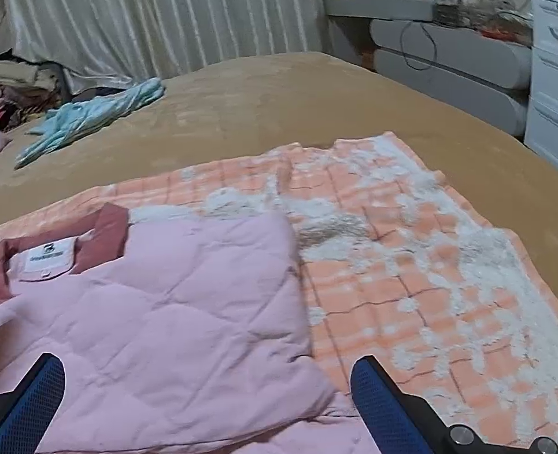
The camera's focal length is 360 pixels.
- the pink quilted jacket at (153, 321) / the orange-and-white blanket at (413, 250) distance: 9.7 in
- camera range to the point at (442, 330): 10.0 in
- viewer distance to the pink quilted jacket at (153, 321): 9.3 in
- the tan bed at (269, 105) depth: 31.0 in
- distance camera to the point at (404, 248): 13.2 in
- the orange-and-white blanket at (413, 250) camera range: 13.0 in
